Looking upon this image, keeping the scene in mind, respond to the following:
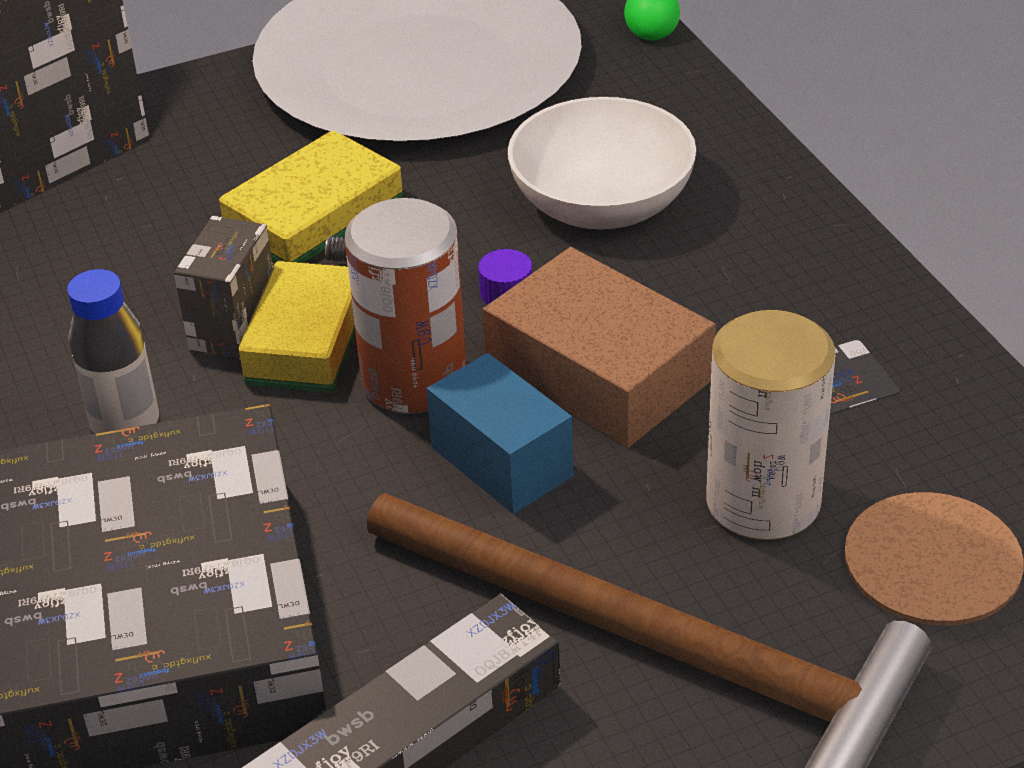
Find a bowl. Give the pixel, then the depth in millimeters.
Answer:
(602, 161), 1386 millimeters

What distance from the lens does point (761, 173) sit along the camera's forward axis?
1.379 m

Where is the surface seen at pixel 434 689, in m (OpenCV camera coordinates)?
(-0.039, 0.155, 0.996)

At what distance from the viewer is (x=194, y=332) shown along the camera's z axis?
49.05 inches

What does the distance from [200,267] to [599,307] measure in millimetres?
249

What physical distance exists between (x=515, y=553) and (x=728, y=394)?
0.147 meters

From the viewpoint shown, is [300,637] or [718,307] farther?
[718,307]

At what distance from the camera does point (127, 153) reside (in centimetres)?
142.7

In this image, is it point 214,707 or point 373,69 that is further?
point 373,69

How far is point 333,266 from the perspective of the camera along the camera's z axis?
1.267 m

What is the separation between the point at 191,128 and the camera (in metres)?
1.448

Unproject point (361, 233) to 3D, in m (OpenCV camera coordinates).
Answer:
(-0.088, -0.088, 1.143)

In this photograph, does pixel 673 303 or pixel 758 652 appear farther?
pixel 673 303

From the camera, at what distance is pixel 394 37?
5.001ft

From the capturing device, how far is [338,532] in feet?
3.716

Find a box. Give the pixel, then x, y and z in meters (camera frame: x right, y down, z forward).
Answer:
(223,284), at (-0.178, -0.062, 1.210)

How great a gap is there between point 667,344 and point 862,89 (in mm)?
2049

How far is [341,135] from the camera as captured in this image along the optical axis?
138.3cm

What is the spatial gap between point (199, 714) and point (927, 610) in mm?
394
